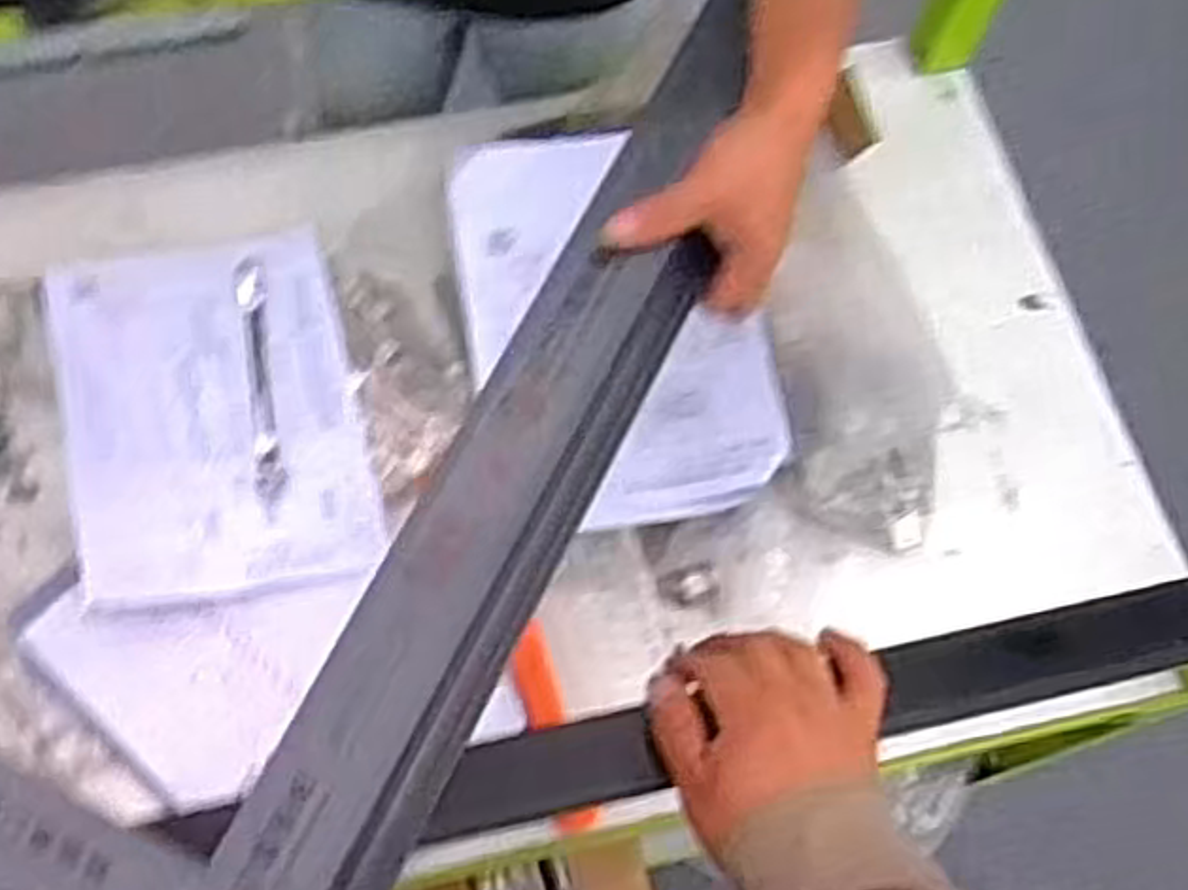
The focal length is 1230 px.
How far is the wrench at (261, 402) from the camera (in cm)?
92.0
